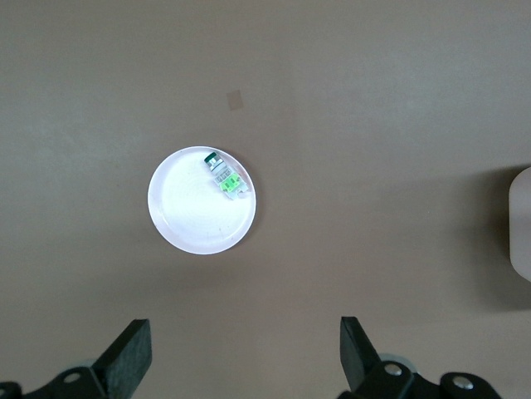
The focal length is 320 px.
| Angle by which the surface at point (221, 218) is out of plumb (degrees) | 89 |
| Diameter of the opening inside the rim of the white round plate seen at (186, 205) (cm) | 18 |
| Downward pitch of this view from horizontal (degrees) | 82 |
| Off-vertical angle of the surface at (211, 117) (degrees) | 90 |
